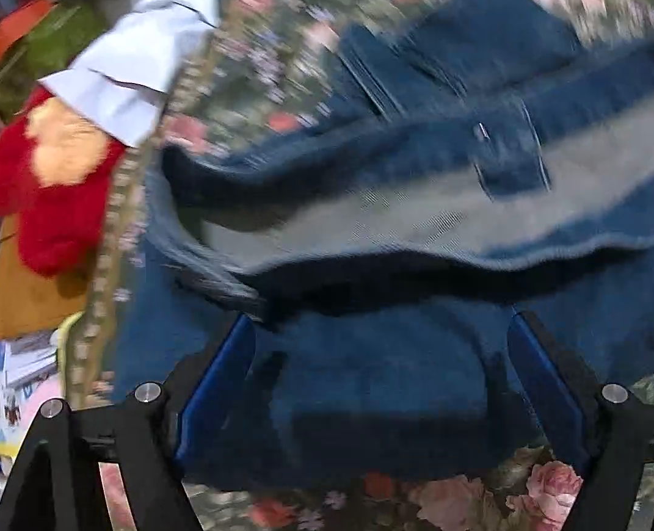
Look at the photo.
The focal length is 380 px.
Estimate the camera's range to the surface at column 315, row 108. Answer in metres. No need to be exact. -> 0.29m
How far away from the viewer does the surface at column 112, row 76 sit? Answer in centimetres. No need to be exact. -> 38cm
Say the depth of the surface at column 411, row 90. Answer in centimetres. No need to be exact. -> 24cm
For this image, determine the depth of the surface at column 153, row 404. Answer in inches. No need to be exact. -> 3in
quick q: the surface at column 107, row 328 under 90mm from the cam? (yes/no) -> no
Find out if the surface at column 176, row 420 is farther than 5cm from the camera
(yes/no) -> yes
